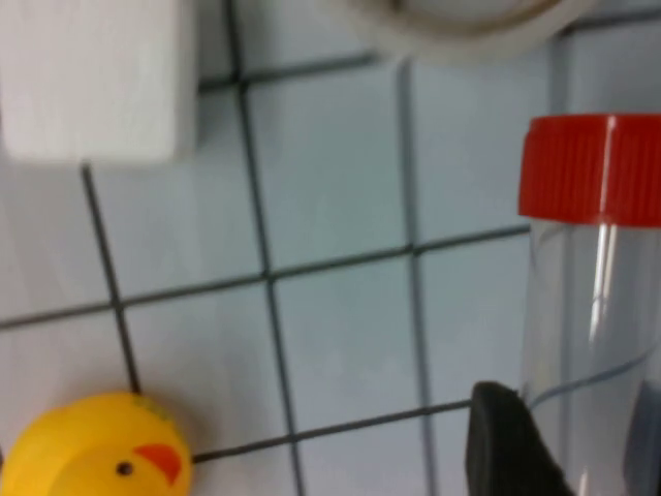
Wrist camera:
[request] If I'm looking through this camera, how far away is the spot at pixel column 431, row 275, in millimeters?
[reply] Maybe 180 millimeters.
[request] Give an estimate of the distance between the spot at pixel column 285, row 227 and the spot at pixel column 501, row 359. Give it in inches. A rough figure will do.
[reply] Estimated: 3 inches.
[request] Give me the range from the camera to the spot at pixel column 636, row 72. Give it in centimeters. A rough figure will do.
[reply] Estimated at 17 centimeters.
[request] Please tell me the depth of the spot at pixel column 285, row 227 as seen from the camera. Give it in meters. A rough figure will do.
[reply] Around 0.17 meters.
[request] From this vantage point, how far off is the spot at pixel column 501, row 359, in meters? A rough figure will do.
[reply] The camera is 0.19 meters from the spot at pixel column 501, row 359.
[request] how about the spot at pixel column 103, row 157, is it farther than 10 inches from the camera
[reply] No.
